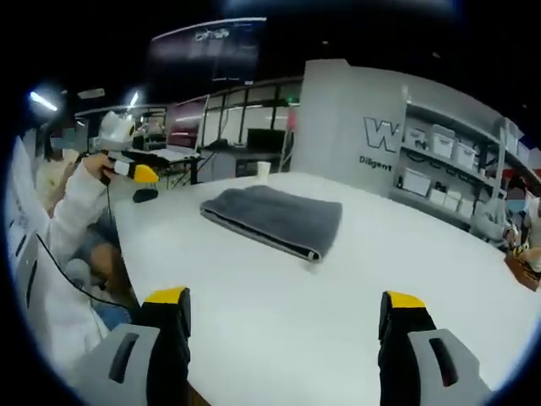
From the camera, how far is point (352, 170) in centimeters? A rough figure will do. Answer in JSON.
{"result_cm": 262}
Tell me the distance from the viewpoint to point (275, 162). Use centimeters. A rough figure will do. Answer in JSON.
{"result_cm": 296}
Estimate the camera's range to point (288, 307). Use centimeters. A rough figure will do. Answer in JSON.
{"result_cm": 23}
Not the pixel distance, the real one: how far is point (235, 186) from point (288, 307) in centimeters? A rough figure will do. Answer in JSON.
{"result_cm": 60}
